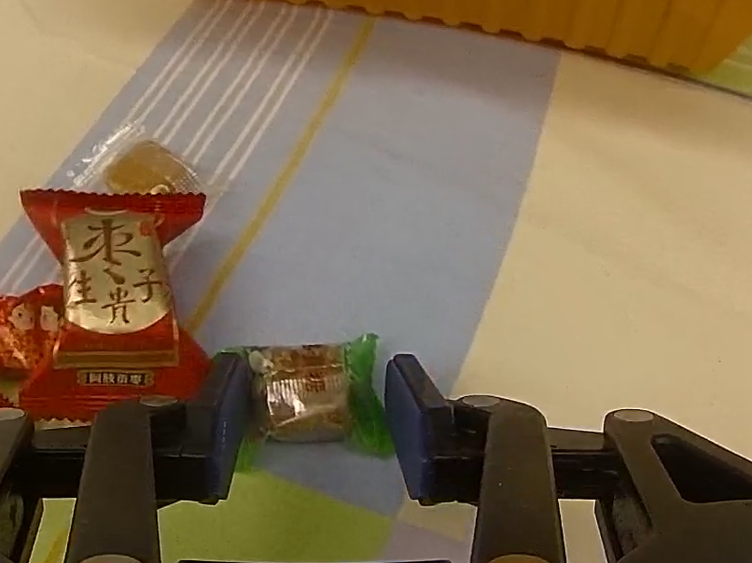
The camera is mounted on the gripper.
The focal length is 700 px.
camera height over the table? The camera is at 16.8 cm.
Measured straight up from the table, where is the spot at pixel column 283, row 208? It's 0.0 cm up.
